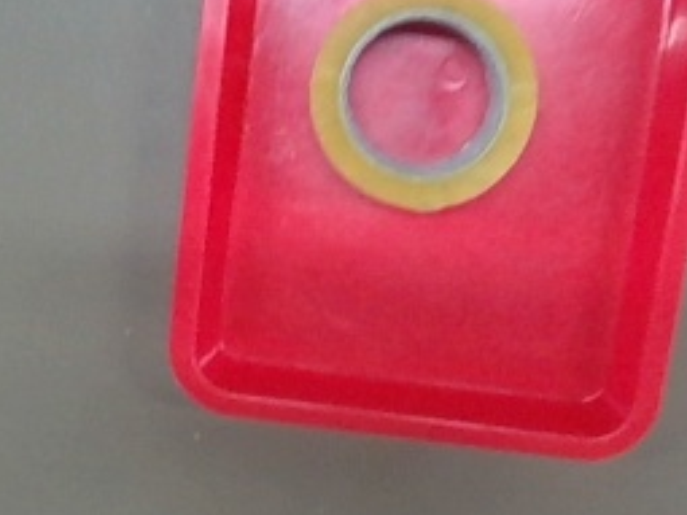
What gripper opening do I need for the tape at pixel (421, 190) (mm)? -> 114mm
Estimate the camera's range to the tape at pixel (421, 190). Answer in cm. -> 53cm
